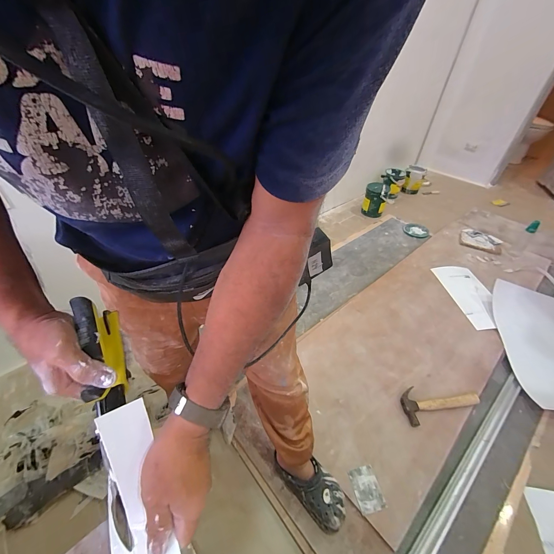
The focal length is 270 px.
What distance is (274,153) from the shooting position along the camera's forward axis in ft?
0.636

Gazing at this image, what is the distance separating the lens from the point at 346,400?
979 millimetres

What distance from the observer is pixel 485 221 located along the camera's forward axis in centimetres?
203.7

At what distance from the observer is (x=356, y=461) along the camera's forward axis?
833 mm

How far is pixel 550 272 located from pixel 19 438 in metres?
2.605

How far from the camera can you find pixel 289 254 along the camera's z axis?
0.253 meters

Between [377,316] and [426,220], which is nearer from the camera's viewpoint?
[377,316]

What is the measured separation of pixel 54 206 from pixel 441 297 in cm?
158.1

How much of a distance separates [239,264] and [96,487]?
951 millimetres

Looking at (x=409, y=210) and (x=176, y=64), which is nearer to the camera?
(x=176, y=64)

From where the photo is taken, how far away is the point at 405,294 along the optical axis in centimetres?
140.9

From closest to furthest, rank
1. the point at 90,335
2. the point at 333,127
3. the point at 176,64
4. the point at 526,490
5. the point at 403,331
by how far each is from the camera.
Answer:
the point at 176,64, the point at 333,127, the point at 90,335, the point at 526,490, the point at 403,331

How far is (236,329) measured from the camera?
0.258 m

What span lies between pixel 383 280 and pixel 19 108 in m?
1.528

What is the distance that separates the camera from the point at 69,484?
2.578 ft

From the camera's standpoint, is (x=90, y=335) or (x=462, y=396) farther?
(x=462, y=396)

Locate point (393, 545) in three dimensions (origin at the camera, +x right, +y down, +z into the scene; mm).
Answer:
(302, 697, 703)

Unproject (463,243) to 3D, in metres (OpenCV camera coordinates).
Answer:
(1.226, -0.217, 1.776)

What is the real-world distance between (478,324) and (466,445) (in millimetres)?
585

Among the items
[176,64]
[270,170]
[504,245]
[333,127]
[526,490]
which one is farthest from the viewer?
[504,245]

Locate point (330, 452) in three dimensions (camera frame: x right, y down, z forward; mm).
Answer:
(169, 552, 852)

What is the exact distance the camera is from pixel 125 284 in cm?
39.0

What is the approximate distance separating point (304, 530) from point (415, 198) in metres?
2.428
